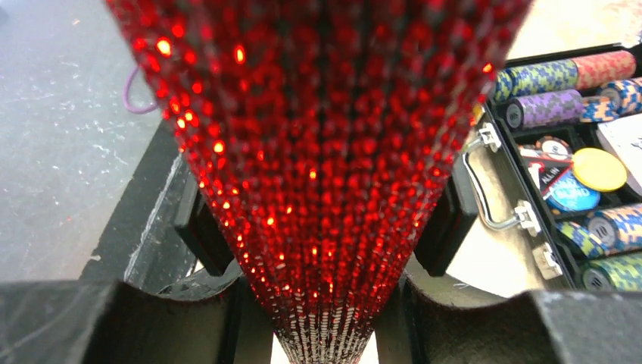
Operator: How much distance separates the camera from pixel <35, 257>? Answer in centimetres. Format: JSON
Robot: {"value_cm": 34.5}
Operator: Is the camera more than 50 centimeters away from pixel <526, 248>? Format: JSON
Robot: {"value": false}
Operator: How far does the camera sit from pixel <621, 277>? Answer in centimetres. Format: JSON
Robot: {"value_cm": 26.7}
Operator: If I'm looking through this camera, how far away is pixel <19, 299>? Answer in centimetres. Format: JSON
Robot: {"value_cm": 3.4}
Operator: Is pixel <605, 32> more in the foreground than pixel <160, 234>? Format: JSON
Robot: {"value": false}
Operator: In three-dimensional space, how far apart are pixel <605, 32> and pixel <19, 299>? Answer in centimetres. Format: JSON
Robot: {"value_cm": 64.5}
